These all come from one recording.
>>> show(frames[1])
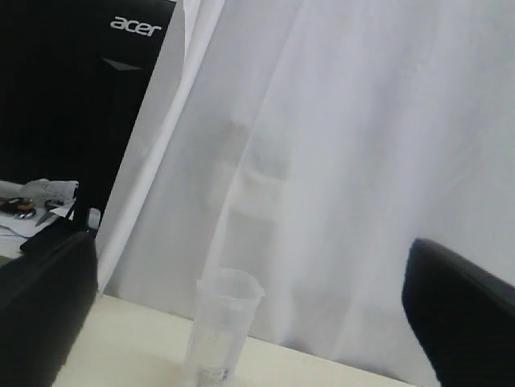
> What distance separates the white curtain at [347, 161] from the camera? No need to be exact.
63 cm.
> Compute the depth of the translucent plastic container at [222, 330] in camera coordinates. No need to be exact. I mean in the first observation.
49 cm.
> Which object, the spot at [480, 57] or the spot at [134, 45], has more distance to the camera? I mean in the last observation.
The spot at [134, 45].
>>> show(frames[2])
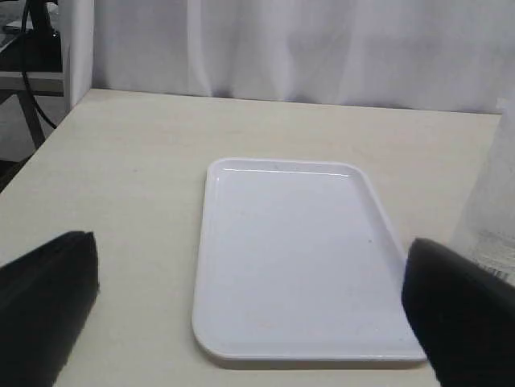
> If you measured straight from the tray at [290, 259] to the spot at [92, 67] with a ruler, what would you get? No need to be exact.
48 cm.
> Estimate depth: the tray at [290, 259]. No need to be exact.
37 cm.
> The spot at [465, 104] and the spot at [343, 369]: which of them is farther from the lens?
The spot at [465, 104].
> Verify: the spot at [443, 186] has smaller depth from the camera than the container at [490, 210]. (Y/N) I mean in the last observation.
N.
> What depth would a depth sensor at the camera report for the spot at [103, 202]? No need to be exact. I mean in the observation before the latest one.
78 cm.
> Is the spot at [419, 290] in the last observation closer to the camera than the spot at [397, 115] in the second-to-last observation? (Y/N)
Y.
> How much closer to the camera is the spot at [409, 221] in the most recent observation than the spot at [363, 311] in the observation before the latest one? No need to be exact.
25 cm.
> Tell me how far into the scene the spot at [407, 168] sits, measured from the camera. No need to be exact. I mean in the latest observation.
53 cm.
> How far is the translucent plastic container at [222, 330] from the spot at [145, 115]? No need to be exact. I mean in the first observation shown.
33 cm.
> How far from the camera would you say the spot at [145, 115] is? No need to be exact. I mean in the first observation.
61 cm.
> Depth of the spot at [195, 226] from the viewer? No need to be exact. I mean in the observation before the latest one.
66 cm.
